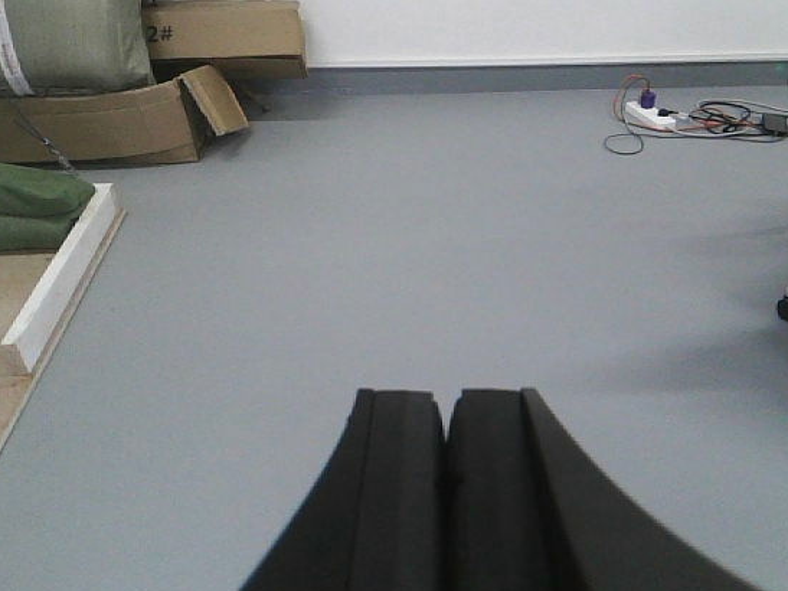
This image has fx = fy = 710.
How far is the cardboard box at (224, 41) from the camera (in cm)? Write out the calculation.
Physical span ≈ 25.5 cm
Endpoints: (224, 0), (224, 75)
Apparent span = 75 - 0 = 75 px
Distance = focal length * physical span / apparent span = 710 * 25.5 / 75 = 241.4 cm
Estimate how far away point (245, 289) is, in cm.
169.0
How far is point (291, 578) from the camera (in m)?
0.083
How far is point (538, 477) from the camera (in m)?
0.104
